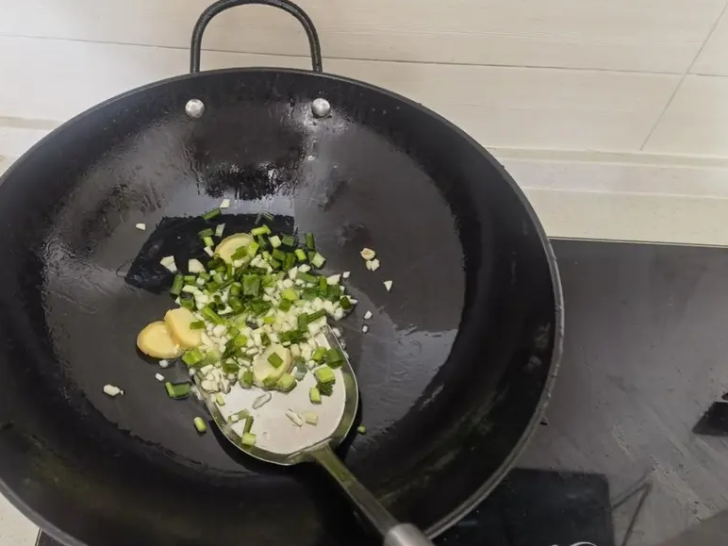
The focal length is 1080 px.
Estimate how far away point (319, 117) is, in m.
0.708
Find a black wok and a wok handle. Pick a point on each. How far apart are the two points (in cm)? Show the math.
Black wok: pixel (108, 282), depth ≈ 68.9 cm
Wok handle: pixel (259, 2), depth ≈ 65.6 cm
Offset across the image ≈ 19.7 cm
Depth offset = 68.9 − 65.6 = 3.3 cm
Distance = √(offset across the image² + depth offset²) = √(19.7² + 3.3²) = 20.0 cm
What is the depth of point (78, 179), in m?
0.684
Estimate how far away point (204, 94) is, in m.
0.697
